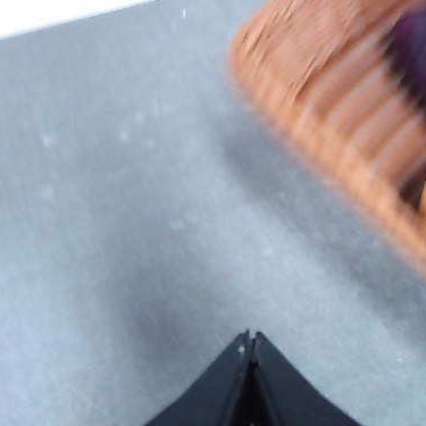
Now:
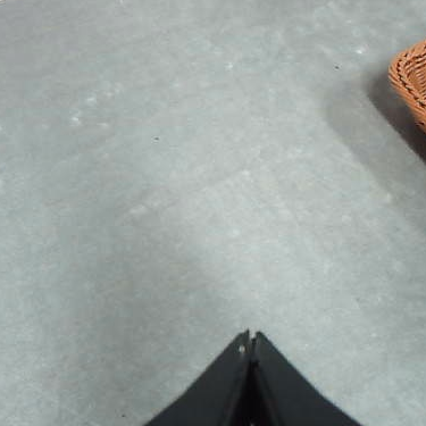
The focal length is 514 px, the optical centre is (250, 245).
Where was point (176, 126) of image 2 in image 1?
[217, 147]
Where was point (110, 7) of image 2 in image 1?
[162, 32]
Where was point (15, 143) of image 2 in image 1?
[66, 156]
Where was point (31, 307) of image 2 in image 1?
[71, 310]
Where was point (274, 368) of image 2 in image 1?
on the gripper
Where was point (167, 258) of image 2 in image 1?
[202, 272]
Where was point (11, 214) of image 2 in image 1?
[59, 221]
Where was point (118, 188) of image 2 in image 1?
[160, 202]
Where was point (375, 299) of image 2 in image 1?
[402, 325]
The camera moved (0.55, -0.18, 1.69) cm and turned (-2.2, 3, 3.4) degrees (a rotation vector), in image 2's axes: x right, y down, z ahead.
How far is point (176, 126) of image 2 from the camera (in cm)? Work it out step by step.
Same point in image 1: (217, 147)
Lens distortion: small
Corrected for the turn = (217, 147) rotated by (2.2, -3, -3.4) degrees = (183, 129)
Disparity in x = 183 - 176 = 7 px, too small to triangulate
Estimated depth: about 54.8 cm
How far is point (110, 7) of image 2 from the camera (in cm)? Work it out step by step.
Same point in image 1: (162, 32)
Lens distortion: small
Corrected for the turn = (162, 32) rotated by (2.2, -3, -3.4) degrees = (119, 13)
Disparity in x = 119 - 110 = 9 px, too small to triangulate
Estimated depth: about 64.2 cm
